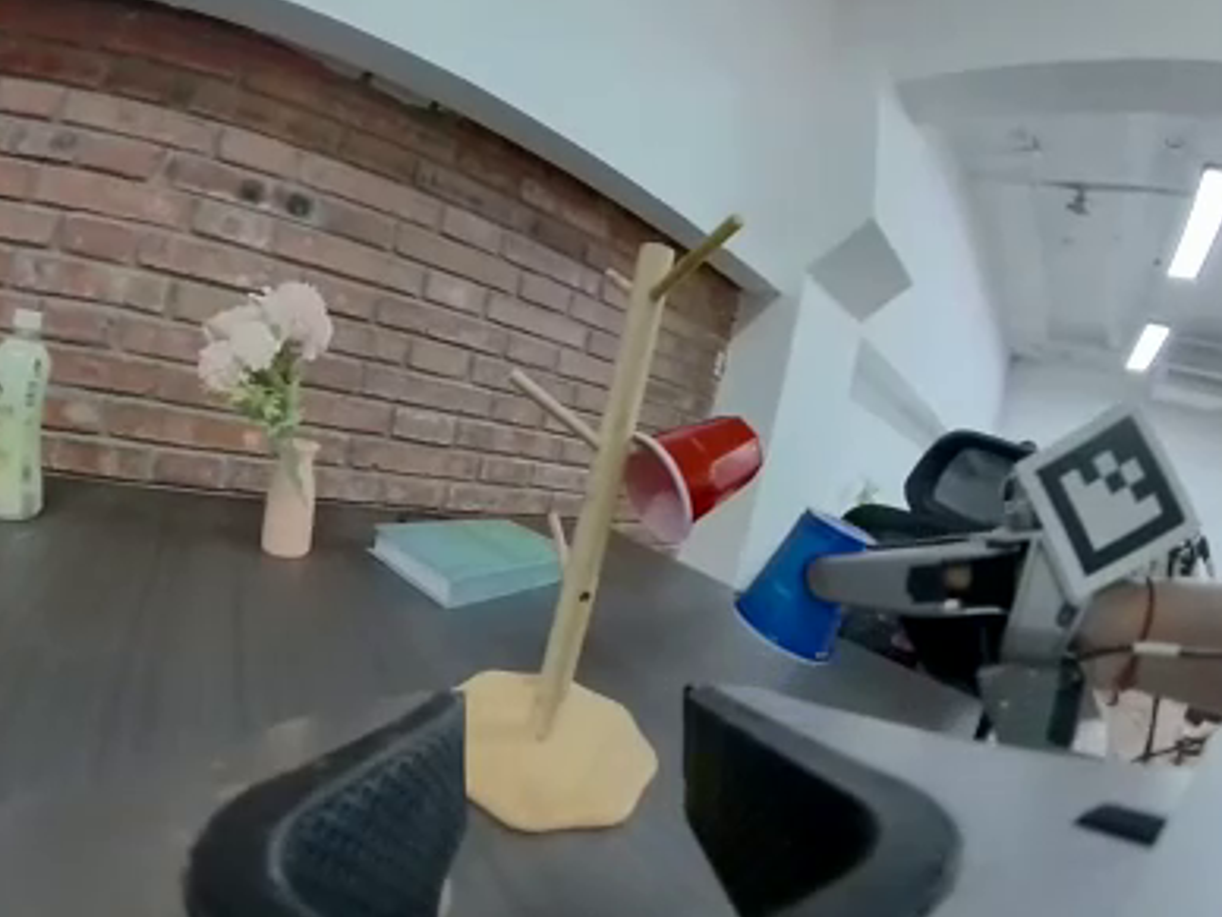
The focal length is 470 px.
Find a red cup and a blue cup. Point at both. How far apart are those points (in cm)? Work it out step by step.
Red cup: pixel (685, 471), depth ≈ 26.7 cm
Blue cup: pixel (776, 600), depth ≈ 25.6 cm
Difference in the image plane ≈ 9.3 cm
Depth difference = 26.7 − 25.6 = 1.1 cm
Total distance = √(difference in the image plane² + depth difference²) = √(9.3² + 1.1²) = 9.4 cm
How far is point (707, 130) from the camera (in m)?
0.873
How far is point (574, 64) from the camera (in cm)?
67.4
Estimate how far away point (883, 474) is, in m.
2.235
